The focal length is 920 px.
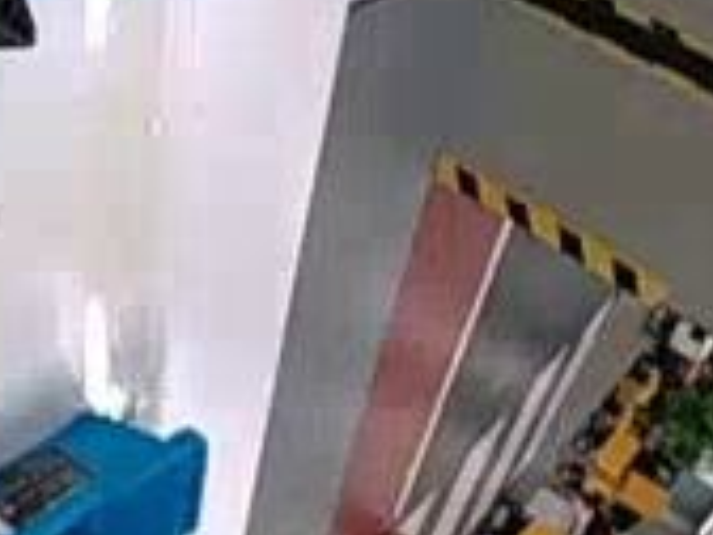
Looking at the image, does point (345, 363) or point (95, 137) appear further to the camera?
point (345, 363)

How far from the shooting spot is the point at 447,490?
584.1 cm

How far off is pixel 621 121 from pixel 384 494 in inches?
103.99

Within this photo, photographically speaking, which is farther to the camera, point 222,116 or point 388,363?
point 388,363

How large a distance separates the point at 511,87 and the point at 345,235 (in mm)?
635

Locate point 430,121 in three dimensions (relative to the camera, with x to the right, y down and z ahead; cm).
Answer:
(21.6, -42.6, 270.1)

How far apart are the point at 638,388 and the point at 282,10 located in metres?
10.596

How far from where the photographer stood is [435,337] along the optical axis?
3874 mm

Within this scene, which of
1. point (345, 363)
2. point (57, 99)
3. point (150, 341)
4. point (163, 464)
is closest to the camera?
point (57, 99)

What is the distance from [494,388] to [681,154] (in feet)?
10.098

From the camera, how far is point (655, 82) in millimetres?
2377

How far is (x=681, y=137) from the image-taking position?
239.7 cm

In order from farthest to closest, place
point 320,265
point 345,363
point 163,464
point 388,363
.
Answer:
point 388,363 > point 345,363 > point 320,265 > point 163,464

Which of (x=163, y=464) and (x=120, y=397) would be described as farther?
(x=120, y=397)

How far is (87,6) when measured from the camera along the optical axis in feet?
1.355

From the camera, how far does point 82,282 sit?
511 millimetres

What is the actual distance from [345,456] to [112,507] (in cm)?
319.4

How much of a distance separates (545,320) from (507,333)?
2.357 feet

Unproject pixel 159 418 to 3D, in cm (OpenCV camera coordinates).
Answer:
(-14.2, 10.9, 66.0)

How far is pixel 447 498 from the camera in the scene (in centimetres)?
595.6

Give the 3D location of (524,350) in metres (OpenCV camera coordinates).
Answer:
(1.004, 0.501, 5.499)

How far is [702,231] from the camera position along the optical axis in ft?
8.078

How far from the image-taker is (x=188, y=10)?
1.534ft
